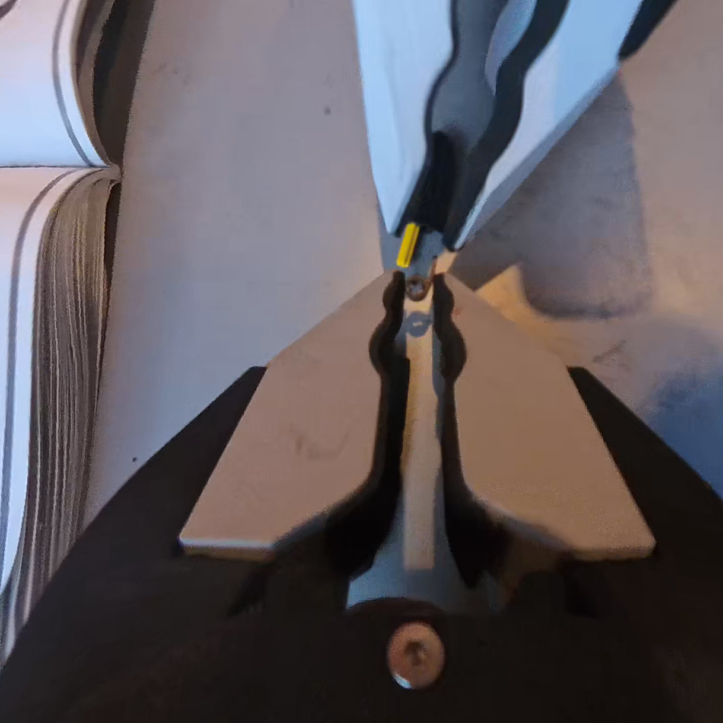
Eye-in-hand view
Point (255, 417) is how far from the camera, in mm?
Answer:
Estimated at 88 mm.
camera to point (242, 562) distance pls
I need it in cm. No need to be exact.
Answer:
Depth: 7 cm.
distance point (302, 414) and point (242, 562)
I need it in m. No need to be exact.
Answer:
0.03 m or so.
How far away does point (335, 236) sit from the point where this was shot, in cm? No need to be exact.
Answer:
Somewhere near 18 cm.
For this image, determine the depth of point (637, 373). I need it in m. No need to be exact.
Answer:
0.15 m.
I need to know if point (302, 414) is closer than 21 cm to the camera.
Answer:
yes
